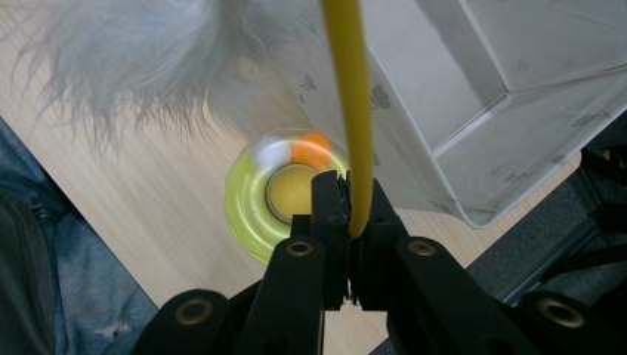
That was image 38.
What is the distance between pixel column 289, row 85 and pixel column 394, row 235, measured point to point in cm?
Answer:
33.4
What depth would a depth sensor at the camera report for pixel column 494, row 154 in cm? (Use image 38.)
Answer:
32.6
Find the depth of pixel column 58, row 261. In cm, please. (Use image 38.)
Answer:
36.3
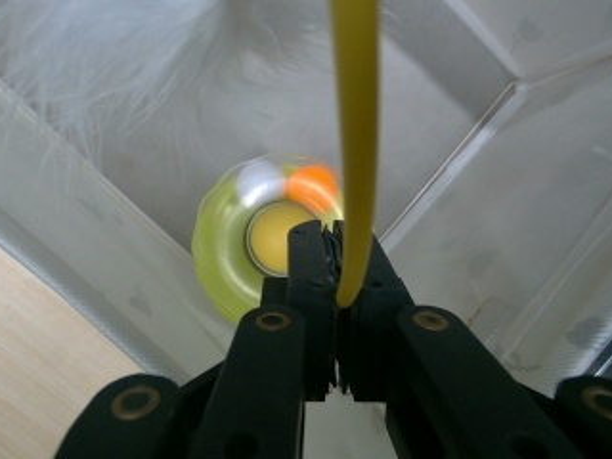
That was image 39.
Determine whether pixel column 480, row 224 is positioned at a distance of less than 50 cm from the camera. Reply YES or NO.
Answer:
YES
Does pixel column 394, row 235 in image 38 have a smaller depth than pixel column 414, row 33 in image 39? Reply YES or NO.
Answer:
YES
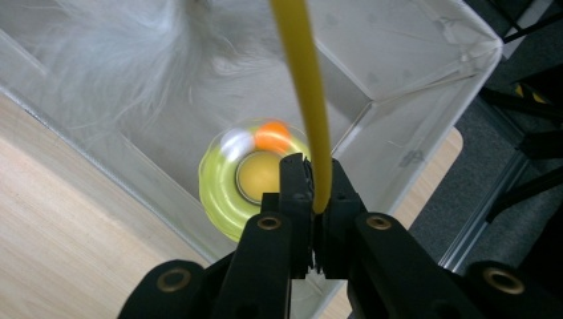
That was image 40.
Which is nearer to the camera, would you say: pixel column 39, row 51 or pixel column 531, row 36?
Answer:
pixel column 39, row 51
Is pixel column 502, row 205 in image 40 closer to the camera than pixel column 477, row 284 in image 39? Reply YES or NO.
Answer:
NO
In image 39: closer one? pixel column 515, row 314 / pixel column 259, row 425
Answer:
pixel column 259, row 425
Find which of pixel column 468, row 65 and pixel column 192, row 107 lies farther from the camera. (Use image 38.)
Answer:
pixel column 468, row 65
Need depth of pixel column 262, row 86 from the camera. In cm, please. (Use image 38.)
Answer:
38.8
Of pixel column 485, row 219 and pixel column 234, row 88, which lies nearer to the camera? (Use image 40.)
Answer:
pixel column 234, row 88
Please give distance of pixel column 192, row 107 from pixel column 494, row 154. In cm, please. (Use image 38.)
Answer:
33.3
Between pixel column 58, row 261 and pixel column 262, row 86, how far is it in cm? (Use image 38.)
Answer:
30.8
